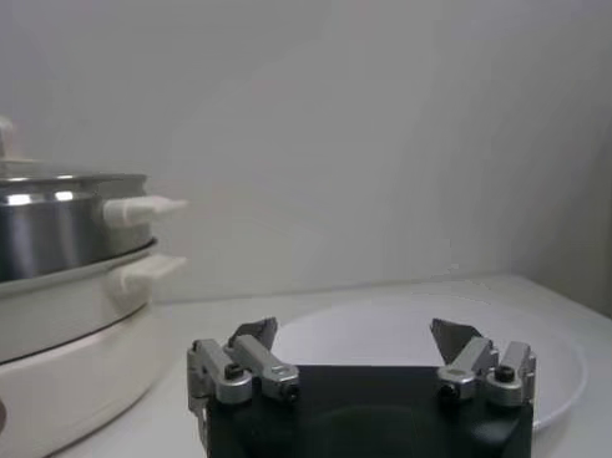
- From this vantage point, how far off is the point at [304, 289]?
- 73.7 cm.
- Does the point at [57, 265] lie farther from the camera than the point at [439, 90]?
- No.
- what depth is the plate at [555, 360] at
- 35.6 cm.
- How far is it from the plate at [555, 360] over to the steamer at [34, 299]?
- 44.2 cm.
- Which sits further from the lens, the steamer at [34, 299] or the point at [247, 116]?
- The point at [247, 116].
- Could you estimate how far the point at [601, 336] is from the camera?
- 45.1 cm.
